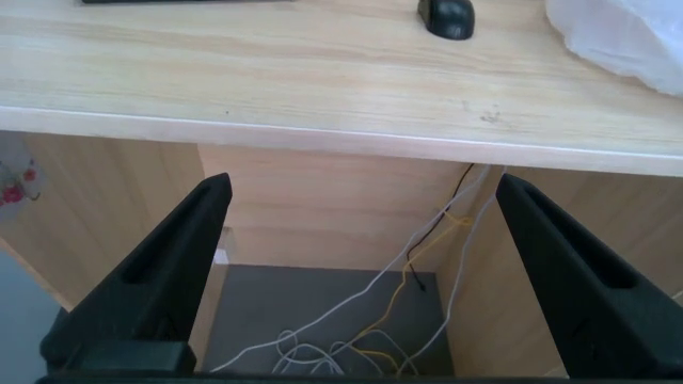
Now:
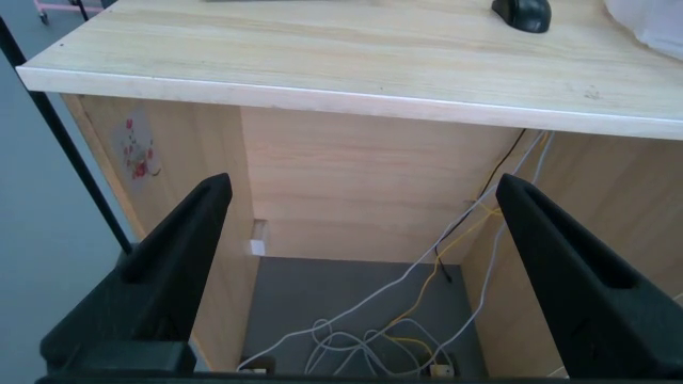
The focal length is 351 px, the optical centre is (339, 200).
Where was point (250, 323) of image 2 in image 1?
[212, 334]
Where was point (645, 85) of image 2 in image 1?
[559, 104]
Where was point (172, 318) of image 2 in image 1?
on the gripper
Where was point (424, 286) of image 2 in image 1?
[395, 295]
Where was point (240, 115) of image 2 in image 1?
hidden
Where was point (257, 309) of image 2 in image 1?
[220, 320]
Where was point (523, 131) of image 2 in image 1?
hidden
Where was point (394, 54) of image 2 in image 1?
[268, 69]
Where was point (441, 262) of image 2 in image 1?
[413, 270]
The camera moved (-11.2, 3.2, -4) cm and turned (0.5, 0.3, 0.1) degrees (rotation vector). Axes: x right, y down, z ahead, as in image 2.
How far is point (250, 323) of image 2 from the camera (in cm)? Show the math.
Same point in image 1: (212, 334)
Lens distortion: small
With the camera's turn undone = (212, 334) rotated by (-0.5, -0.3, -0.1) degrees = (210, 338)
Shift in x = 210 - 250 = -40 px
Pixels from centre = 210 - 339 = -129 px
Depth = (focal length * move right - pixels from centre * move ahead) / shift = (351 * (-11.2) - (-129) * (-4)) / (-40) = (-3931.2 - 516) / (-40) = -4447.2 / (-40) = 111.2 cm
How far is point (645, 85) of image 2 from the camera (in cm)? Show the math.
Same point in image 1: (559, 104)
Lens distortion: small
With the camera's turn undone = (559, 104) rotated by (-0.5, -0.3, -0.1) degrees = (556, 107)
Shift in x = 556 - 645 = -89 px
Pixels from centre = 556 - 339 = 217 px
Depth = (focal length * move right - pixels from centre * move ahead) / shift = (351 * (-11.2) - 217 * (-4)) / (-89) = (-3931.2 - (-868)) / (-89) = -3063.2 / (-89) = 34.4 cm
